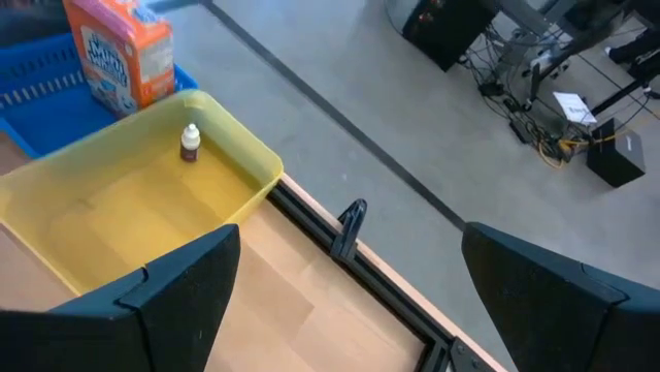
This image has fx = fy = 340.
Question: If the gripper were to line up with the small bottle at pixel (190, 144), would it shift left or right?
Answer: left

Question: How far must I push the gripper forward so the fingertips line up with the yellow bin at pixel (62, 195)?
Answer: around 15.4 cm

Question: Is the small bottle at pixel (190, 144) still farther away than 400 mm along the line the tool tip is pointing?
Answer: nope

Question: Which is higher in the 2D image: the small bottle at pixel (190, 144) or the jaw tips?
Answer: the small bottle at pixel (190, 144)

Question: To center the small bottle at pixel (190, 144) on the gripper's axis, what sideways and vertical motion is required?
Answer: left 14.5 cm, then down 2.3 cm

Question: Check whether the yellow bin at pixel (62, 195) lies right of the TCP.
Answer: nope

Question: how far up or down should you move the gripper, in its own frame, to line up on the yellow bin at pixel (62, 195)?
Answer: down 4.9 cm

